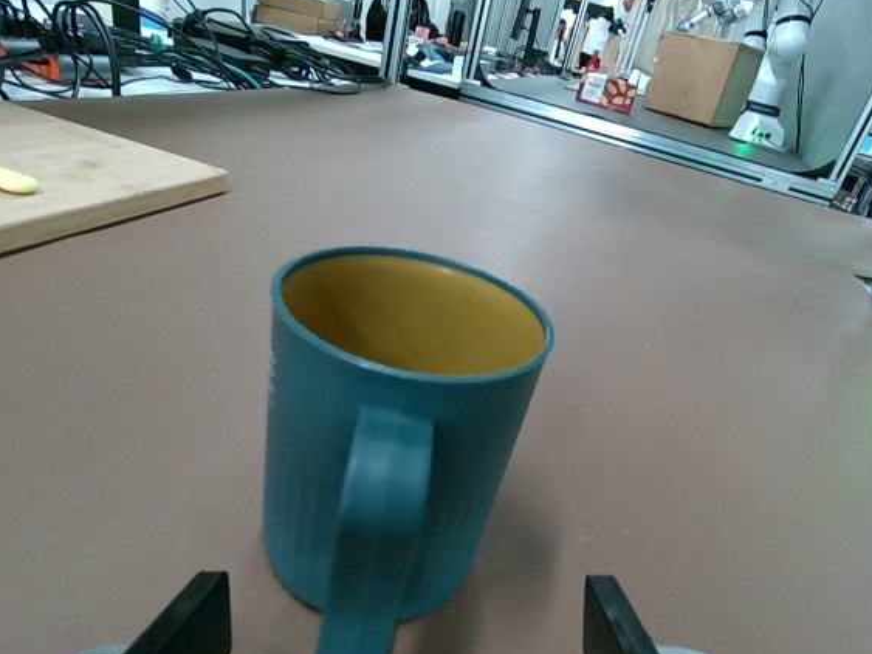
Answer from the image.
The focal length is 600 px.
Q1. Towing the teal handle at (386, 484) and the cup at (409, 355) away from the lens together, is the teal handle at (386, 484) the trailing one? Return JSON.
A1. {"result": "yes"}

Q2. At a constant speed, which of the teal handle at (386, 484) or the cup at (409, 355) would the camera reach sooner if heading straight for it? Return JSON.
A2. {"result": "the teal handle"}

Q3. Should the camera swing left or right to bring the cutting board at (99, 180) toward the centre of the view? Return JSON.
A3. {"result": "left"}

Q4. Which side of centre would the cutting board at (99, 180) appear on in a copy of this photo wrongly mirrored left-to-right once, left or right? Return JSON.
A4. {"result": "right"}

Q5. If fog creeps into the image from the bottom edge, which of the teal handle at (386, 484) or the cup at (409, 355) is swallowed first? Return JSON.
A5. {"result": "the teal handle"}

